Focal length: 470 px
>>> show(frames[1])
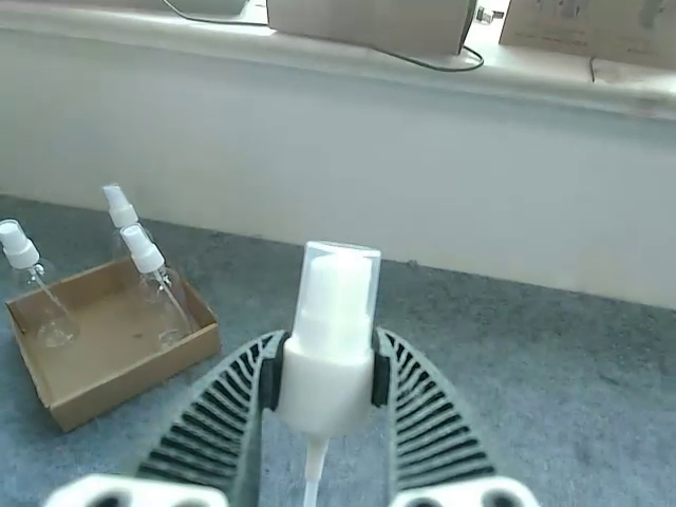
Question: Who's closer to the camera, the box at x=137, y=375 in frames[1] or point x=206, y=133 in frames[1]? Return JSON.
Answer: {"result": "box at x=137, y=375 in frames[1]"}

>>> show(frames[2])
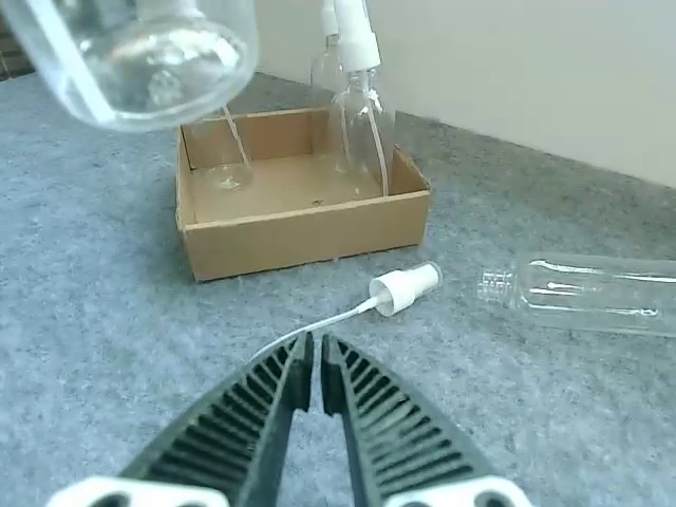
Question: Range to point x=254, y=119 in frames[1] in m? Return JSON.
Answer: {"result_m": 0.519}

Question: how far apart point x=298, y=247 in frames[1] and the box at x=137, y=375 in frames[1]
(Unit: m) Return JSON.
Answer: {"result_m": 0.252}

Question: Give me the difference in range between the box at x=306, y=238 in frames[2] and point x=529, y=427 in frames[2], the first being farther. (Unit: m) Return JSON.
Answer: {"result_m": 0.070}

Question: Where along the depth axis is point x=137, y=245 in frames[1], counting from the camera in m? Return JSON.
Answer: {"result_m": 0.399}

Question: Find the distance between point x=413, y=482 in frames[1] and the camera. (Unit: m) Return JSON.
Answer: {"result_m": 0.080}

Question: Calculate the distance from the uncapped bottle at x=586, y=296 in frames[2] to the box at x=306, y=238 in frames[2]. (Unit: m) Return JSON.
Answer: {"result_m": 0.170}

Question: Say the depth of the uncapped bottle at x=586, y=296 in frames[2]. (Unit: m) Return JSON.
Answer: {"result_m": 0.283}

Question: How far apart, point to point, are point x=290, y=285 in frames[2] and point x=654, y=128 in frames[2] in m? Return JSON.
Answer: {"result_m": 0.305}

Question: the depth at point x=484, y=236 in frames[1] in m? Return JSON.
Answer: {"result_m": 0.551}

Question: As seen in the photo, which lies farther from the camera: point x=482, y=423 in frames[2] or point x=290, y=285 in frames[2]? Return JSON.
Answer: {"result": "point x=290, y=285 in frames[2]"}

